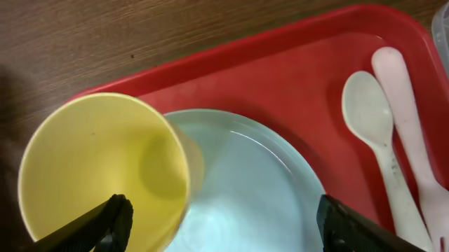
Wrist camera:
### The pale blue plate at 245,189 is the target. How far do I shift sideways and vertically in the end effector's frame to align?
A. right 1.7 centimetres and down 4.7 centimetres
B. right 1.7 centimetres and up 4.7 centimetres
A

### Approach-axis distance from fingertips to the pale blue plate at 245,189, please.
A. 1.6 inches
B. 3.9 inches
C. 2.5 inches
C

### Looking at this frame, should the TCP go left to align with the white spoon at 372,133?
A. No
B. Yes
A

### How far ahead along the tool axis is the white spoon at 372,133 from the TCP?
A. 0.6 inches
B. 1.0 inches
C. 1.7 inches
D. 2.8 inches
D

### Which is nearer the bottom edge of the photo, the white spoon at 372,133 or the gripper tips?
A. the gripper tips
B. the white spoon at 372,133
A

